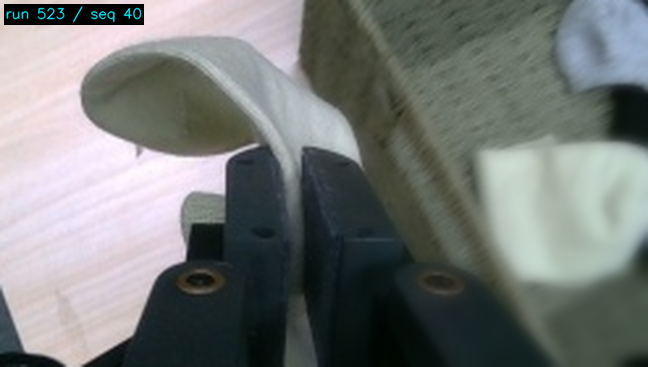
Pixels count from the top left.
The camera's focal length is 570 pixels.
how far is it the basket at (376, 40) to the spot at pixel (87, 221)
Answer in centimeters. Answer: About 20.4 centimeters
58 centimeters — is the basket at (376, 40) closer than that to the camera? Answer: Yes
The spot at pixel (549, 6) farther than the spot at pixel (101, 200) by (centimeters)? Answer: About 5.9 centimeters
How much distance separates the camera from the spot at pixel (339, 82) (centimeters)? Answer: About 31.3 centimeters
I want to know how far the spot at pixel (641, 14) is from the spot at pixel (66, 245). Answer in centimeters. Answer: About 38.5 centimeters
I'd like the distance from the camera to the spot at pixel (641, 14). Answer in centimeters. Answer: About 38.7 centimeters
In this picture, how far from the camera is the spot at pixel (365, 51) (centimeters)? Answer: About 26.1 centimeters
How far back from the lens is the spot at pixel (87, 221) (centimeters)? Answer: About 33.3 centimeters
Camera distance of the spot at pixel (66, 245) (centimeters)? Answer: About 32.8 centimeters
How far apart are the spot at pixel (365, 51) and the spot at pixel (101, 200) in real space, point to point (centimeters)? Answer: About 18.7 centimeters
